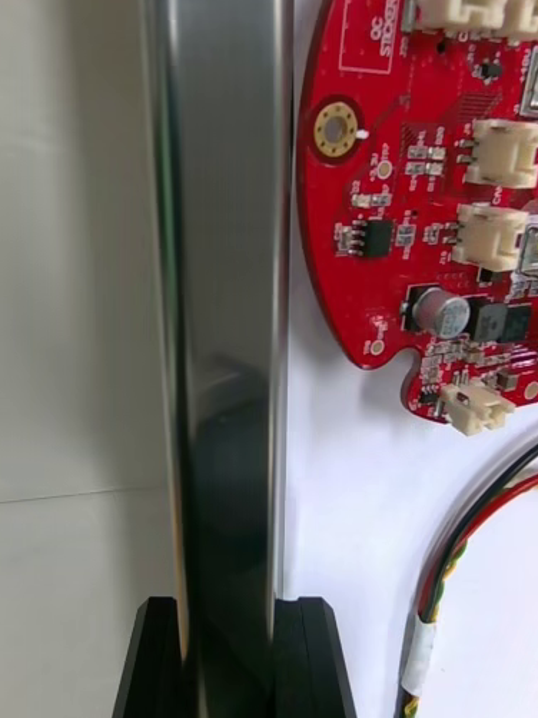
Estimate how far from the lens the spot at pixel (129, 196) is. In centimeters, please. 9.6 centimeters
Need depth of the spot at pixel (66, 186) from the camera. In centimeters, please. 9.3 centimeters
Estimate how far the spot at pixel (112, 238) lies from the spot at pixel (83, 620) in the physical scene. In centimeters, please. 9.2 centimeters
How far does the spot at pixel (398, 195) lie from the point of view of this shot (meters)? 0.108 meters
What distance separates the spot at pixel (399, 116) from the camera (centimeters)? 10.1 centimeters
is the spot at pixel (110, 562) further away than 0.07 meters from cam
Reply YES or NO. YES
